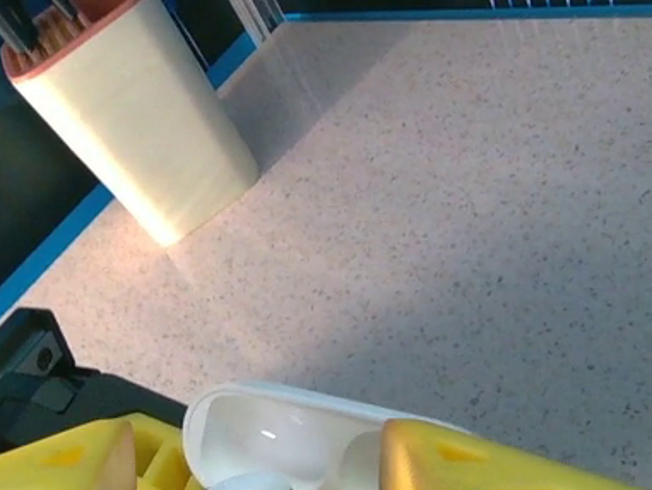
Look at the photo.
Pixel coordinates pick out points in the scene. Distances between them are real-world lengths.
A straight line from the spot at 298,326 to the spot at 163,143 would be 192 mm long.
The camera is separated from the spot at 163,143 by 540 mm.
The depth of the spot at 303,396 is 120 mm.
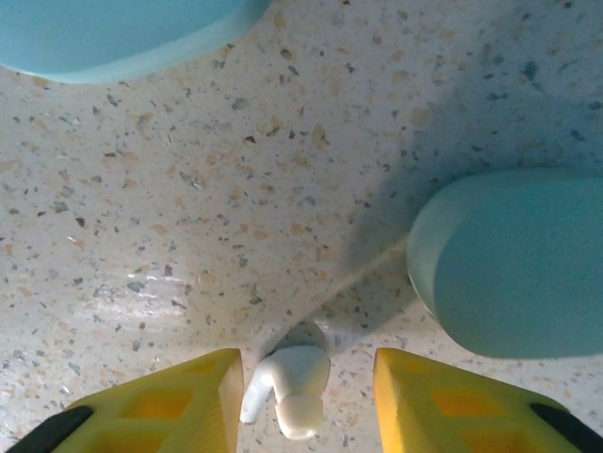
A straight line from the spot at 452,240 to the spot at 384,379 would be 35 mm long.
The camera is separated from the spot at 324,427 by 114 mm.
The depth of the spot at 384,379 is 82 mm.
